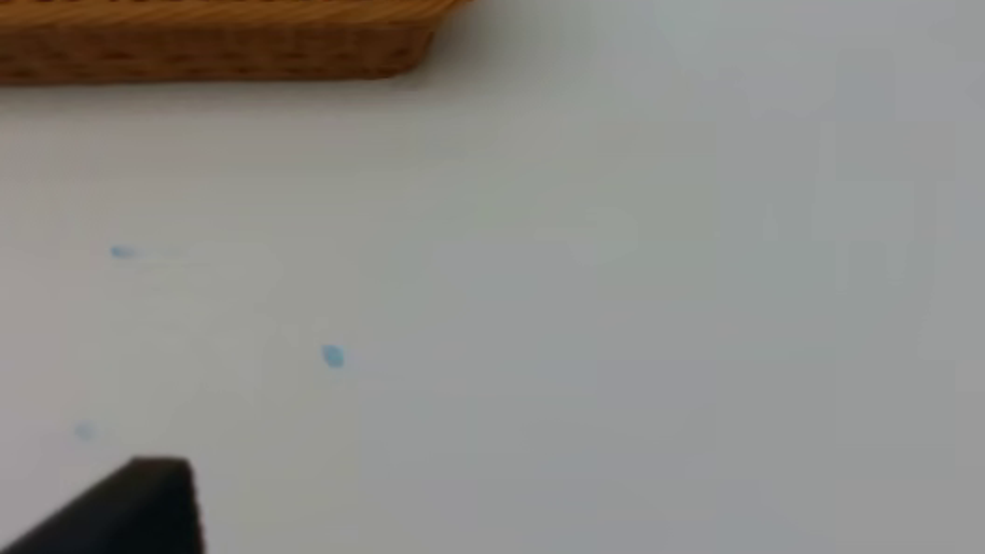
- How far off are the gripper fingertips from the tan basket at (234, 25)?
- It measures 40.7 cm.
